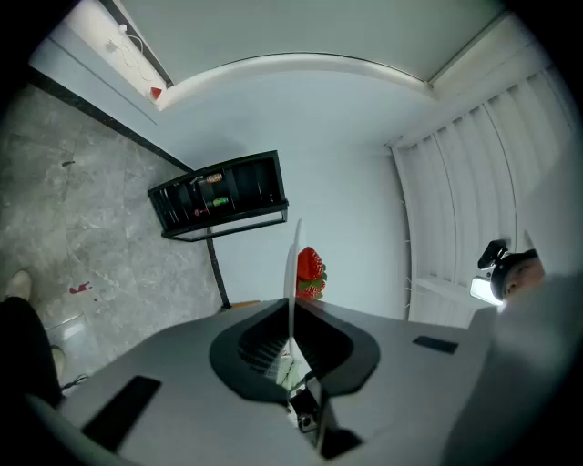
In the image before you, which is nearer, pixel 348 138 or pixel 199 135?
pixel 199 135

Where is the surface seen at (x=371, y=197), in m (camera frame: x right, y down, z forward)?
(0.961, -0.423, 1.501)

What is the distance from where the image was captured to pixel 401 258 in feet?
4.657

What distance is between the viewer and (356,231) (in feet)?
4.936

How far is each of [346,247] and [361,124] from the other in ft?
4.293

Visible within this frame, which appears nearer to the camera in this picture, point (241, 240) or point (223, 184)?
point (223, 184)

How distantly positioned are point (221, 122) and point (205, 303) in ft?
5.810

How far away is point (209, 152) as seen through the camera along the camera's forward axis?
3.757 feet

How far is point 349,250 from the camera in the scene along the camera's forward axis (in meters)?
1.498

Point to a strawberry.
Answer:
(310, 270)

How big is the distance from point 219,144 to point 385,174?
191.7 centimetres

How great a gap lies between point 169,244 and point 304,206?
145.4cm

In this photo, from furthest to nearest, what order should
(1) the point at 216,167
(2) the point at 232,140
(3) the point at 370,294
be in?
(3) the point at 370,294 > (2) the point at 232,140 > (1) the point at 216,167

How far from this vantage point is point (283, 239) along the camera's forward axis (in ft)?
5.154

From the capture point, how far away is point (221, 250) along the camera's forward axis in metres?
1.616

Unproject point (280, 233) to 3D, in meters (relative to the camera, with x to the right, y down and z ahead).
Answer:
(-0.133, 0.007, 1.576)

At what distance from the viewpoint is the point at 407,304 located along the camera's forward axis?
1.362 meters

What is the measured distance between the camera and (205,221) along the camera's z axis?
93.5cm
